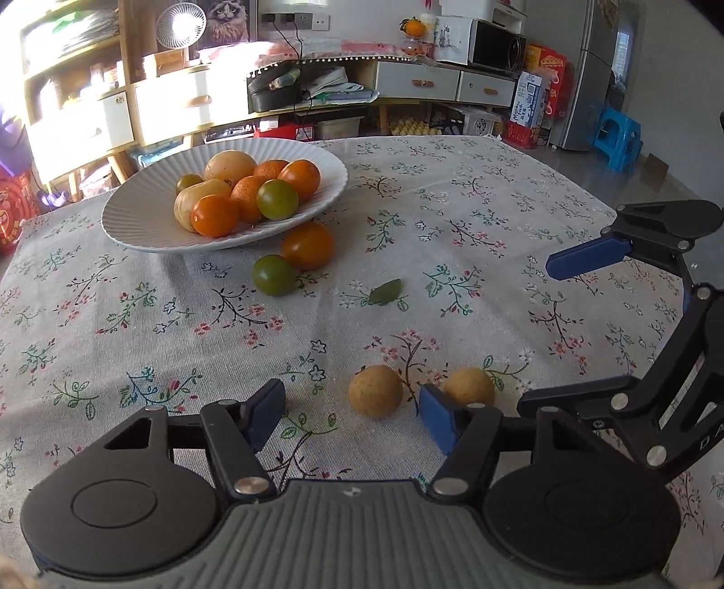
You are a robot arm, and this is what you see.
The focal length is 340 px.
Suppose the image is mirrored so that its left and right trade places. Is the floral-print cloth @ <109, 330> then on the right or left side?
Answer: right
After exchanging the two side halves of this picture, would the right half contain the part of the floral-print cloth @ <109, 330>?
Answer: yes
